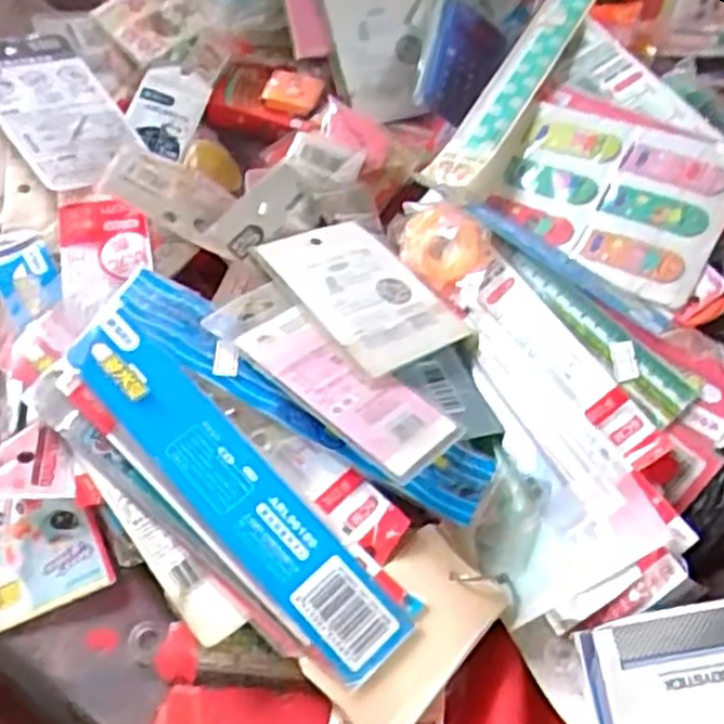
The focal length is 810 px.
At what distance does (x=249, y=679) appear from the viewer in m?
0.387

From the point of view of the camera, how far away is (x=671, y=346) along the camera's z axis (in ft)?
1.454

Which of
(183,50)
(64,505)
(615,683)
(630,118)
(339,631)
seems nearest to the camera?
(615,683)

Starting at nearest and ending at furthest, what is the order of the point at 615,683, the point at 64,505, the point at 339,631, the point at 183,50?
1. the point at 615,683
2. the point at 339,631
3. the point at 64,505
4. the point at 183,50

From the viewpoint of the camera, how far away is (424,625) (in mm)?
378

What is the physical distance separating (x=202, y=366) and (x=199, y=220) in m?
0.108

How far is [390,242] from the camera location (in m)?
0.537

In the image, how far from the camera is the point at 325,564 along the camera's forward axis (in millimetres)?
384

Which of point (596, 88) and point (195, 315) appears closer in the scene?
point (195, 315)

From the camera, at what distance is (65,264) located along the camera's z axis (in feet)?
1.542

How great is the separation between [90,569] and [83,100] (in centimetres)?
31.8

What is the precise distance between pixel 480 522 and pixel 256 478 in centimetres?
11.7

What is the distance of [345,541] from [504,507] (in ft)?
0.284

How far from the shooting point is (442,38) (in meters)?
0.654

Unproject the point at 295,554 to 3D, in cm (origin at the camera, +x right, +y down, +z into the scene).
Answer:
(-3.2, 9.2, 38.7)

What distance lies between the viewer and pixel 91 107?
1.779ft

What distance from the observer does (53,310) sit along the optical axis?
17.40 inches

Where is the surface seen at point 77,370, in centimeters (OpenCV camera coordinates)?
(-14.8, 0.4, 42.2)

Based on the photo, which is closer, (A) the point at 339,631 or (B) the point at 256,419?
(A) the point at 339,631

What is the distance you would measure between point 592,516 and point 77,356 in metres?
0.279

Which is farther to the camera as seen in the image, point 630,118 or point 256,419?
point 630,118

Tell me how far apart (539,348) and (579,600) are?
0.146 m

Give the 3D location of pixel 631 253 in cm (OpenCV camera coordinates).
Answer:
(16.6, -6.7, 49.6)
